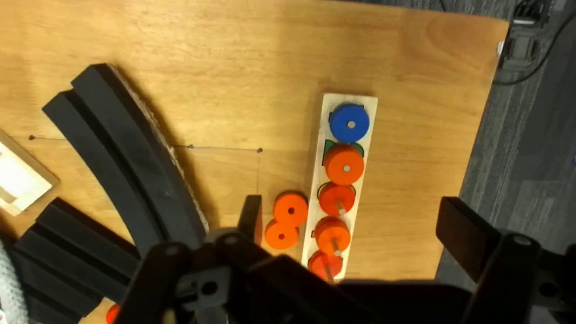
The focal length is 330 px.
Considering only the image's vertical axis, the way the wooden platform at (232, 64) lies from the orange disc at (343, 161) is up.
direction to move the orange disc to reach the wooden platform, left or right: left
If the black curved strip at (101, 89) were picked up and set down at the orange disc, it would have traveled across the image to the right.
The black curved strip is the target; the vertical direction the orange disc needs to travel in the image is up.
